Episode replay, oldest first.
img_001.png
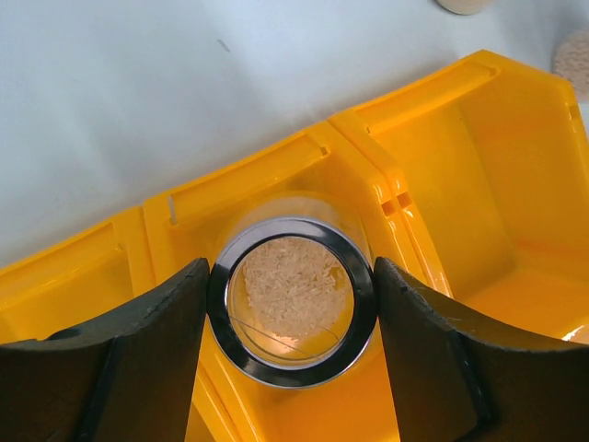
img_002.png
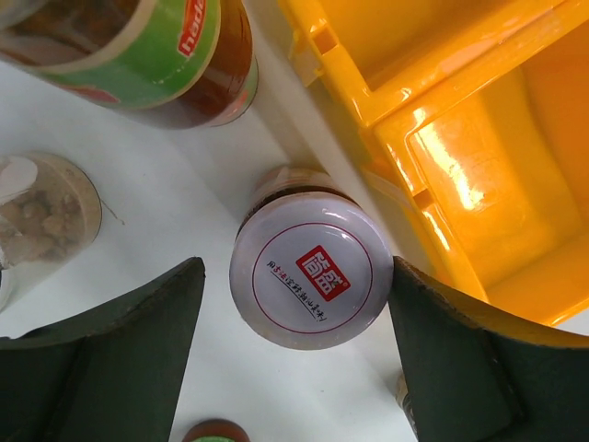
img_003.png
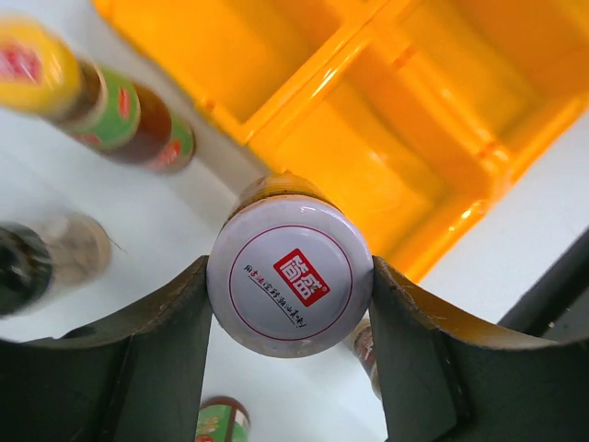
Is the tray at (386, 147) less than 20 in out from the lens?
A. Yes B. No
A.
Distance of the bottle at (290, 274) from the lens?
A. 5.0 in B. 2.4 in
A.
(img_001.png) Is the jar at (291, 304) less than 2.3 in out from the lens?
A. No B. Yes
A.
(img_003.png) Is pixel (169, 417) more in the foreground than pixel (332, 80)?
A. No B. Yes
B.
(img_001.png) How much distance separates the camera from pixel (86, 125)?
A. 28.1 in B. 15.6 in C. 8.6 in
C.
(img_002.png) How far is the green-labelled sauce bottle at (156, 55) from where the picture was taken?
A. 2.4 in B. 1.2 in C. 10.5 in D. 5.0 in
A.
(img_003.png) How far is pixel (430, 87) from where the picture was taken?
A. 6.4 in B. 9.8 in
B.
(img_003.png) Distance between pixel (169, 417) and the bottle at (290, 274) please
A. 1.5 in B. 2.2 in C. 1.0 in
B.
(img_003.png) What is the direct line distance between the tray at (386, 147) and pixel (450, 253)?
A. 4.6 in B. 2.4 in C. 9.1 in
A.
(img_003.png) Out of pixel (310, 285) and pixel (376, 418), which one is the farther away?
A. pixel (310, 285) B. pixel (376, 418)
B.
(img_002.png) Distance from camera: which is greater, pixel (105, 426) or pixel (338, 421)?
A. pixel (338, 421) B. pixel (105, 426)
A.
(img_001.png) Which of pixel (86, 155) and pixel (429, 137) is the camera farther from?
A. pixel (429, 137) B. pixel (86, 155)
A.
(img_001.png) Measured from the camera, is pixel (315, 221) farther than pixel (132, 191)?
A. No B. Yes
A.
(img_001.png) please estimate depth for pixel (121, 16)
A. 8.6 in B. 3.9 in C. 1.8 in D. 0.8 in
A.
